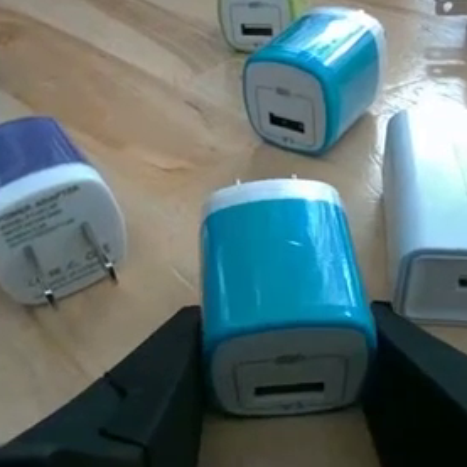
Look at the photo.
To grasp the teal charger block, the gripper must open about 2.7 cm.
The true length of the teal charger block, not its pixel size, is 4.4 cm.
